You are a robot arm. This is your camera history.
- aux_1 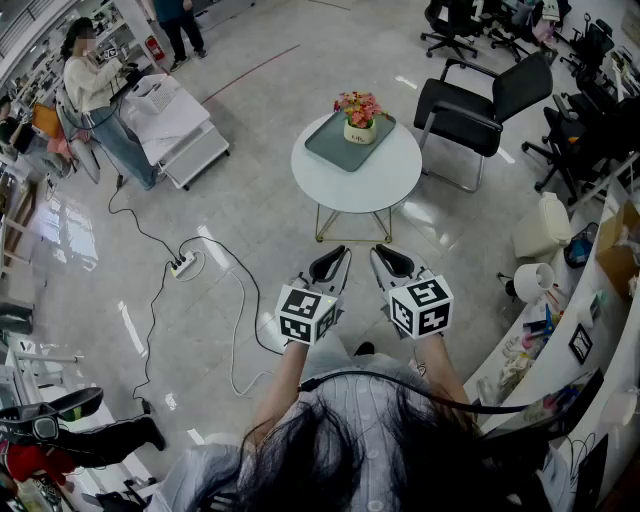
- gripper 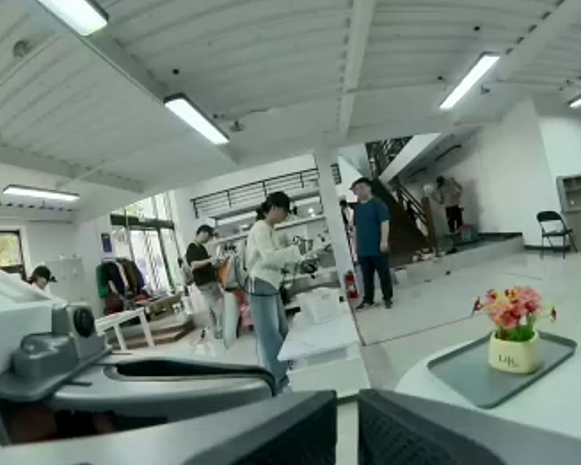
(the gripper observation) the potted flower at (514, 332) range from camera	44 cm
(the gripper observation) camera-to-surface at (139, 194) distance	489 cm
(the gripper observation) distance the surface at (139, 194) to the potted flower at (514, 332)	564 cm
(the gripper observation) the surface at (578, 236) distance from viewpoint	279 cm
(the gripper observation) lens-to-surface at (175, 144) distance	386 cm
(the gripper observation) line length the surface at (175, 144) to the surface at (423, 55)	350 cm
